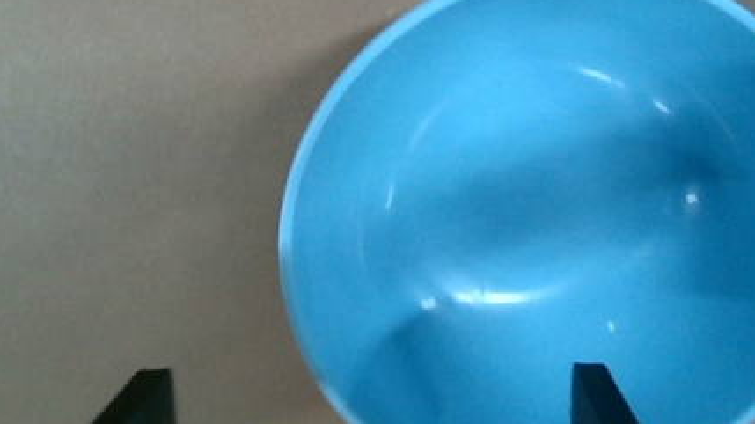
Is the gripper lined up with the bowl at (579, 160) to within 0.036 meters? no
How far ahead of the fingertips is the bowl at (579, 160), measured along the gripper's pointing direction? 1.6 inches
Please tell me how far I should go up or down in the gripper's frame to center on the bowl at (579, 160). 1.9 inches up
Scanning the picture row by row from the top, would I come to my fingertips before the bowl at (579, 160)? no
